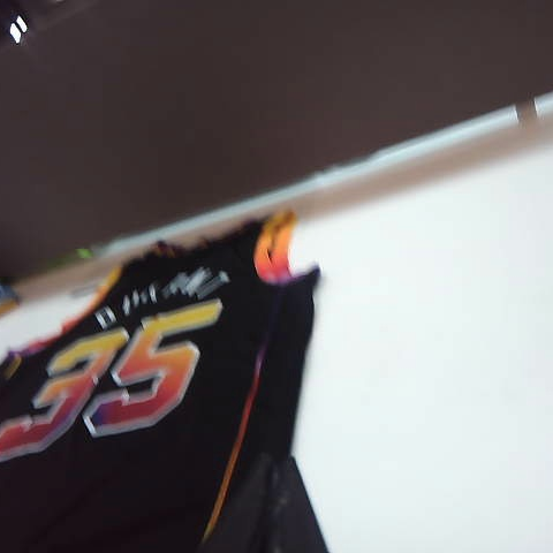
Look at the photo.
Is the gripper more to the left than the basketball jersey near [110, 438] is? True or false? False.
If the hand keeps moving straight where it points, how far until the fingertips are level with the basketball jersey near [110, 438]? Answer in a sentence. Ignoring sideways offset, the basketball jersey near [110, 438] is ahead of the fingertips along the approach axis by 235 mm.
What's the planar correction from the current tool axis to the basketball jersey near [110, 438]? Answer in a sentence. The in-plane displacement from the gripper axis to the basketball jersey near [110, 438] amounts to 179 mm to the left and 262 mm down.
